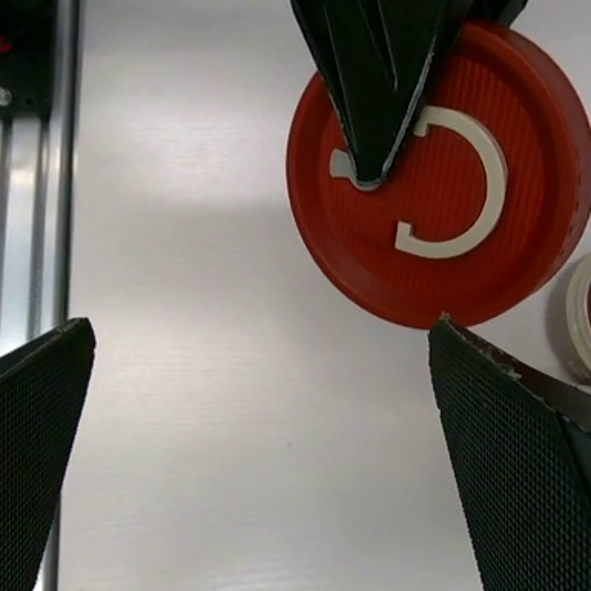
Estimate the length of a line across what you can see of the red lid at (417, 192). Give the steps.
Actual size ≈ 11.2 cm
Opposite edges: (301, 232), (590, 133)
Size in pixels = √((590 − 301)² + (232 − 133)²) = 305 px
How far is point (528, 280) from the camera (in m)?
0.20
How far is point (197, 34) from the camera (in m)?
0.51
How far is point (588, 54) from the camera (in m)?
0.51
